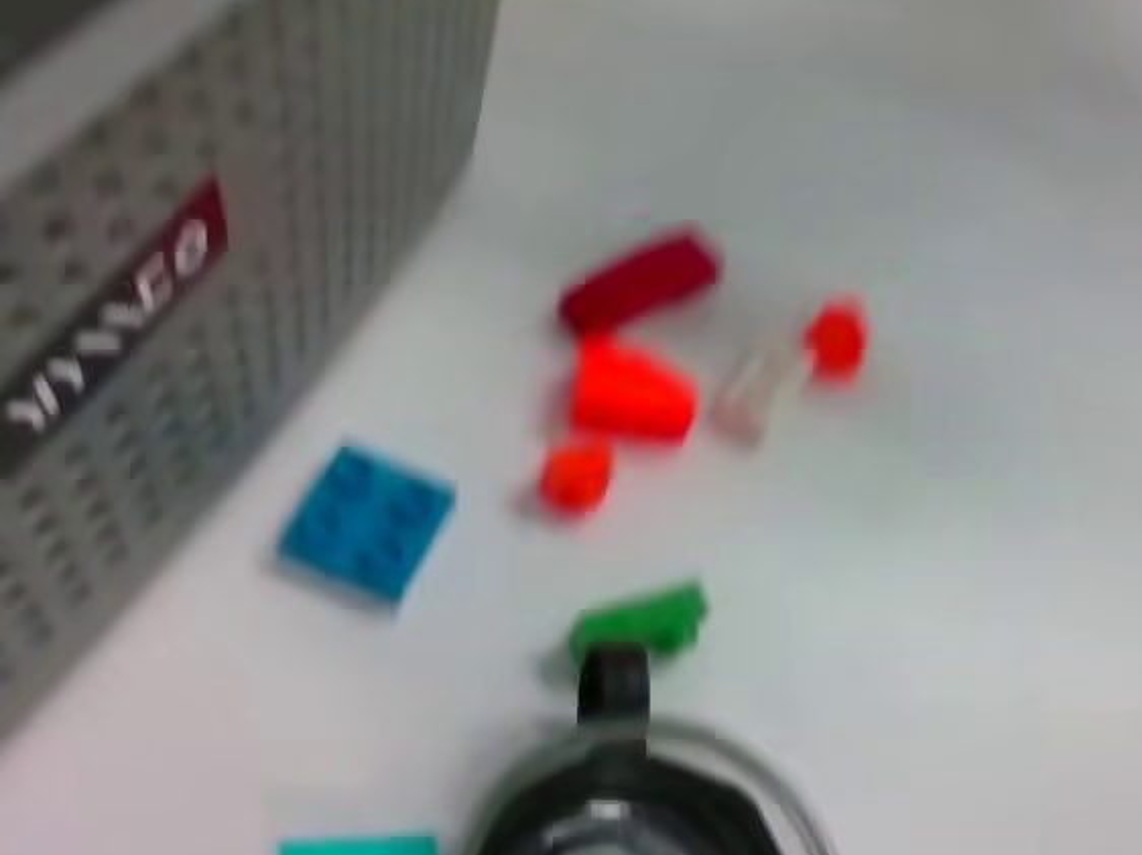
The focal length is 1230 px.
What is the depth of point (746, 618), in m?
0.318
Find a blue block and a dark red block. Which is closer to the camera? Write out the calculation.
Blue block: pixel (362, 529), depth ≈ 29.8 cm
Dark red block: pixel (675, 269), depth ≈ 35.8 cm
Comparison: 29.8 < 35.8
Closer: blue block
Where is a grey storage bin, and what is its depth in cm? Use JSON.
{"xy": [196, 248], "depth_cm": 21.5}
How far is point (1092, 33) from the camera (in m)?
0.484
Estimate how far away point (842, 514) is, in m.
0.340
